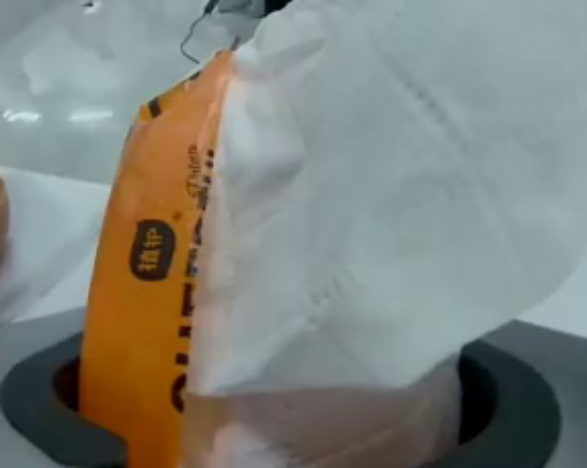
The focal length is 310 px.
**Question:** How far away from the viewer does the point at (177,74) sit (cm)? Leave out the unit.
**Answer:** 122.6

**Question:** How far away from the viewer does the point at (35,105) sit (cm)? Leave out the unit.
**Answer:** 117.0

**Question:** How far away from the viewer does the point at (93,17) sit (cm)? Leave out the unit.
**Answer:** 167.1

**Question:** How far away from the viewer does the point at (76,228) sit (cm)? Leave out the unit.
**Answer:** 37.1

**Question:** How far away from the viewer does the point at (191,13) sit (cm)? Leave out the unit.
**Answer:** 156.9

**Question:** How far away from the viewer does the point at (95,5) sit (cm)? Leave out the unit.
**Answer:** 181.3

